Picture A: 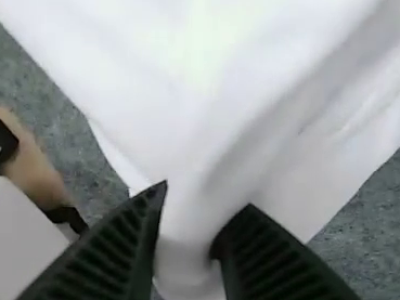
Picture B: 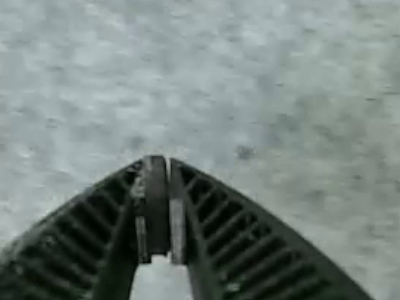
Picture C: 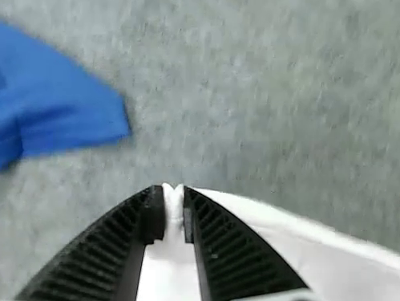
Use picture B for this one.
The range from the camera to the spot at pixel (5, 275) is 9.7 cm.
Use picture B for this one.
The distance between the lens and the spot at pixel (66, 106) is 17.4 cm.
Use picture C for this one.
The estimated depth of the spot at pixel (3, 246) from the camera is 23.0 cm.
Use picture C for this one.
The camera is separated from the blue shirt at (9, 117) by 19.2 cm.
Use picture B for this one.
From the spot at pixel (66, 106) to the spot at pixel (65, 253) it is 7.7 cm.
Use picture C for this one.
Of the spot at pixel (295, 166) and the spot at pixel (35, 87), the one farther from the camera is the spot at pixel (295, 166).
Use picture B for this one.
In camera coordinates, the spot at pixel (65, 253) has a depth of 10.3 cm.
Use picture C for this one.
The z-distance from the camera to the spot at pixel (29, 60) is 19.5 cm.
